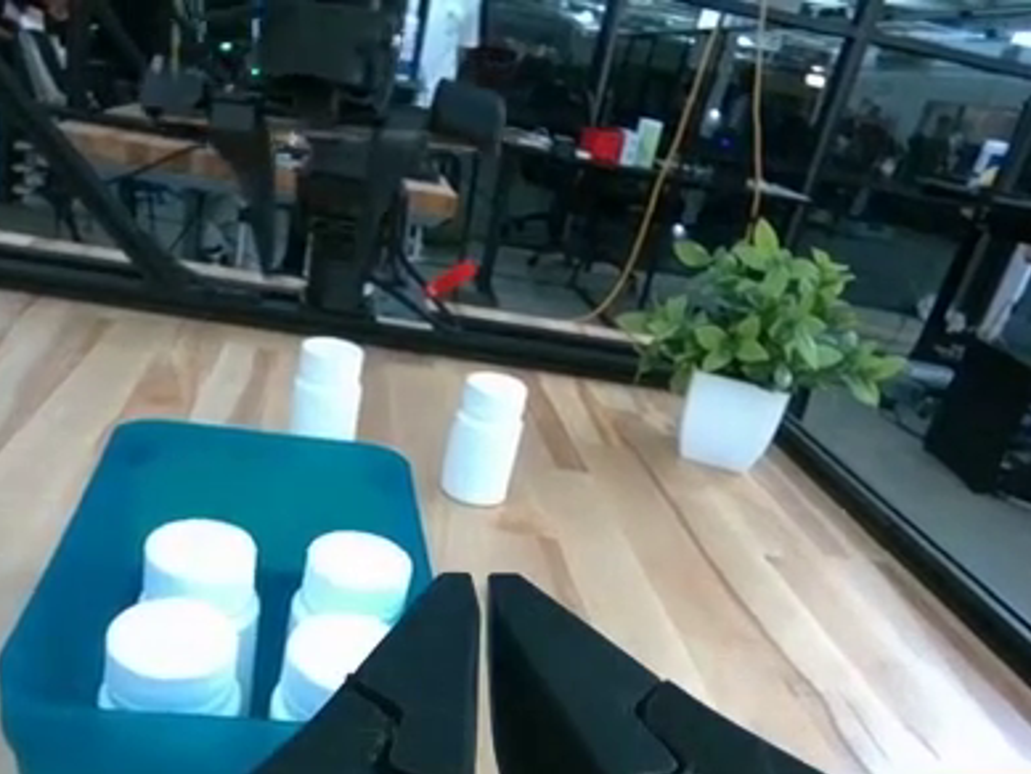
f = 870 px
**Question:** How wide do my fingers need to spread to hold the bottle at (483, 446)? Round it. Spell it out.
**Answer:** Four centimetres.

**Question:** What's the real length of the bottle at (483, 446), longest dimension? Round it. Spell it out.
**Answer:** Eight centimetres.

**Question:** To pick up the white pot at (730, 420), how wide is it across? Round it. Spell it out.
**Answer:** Six centimetres.

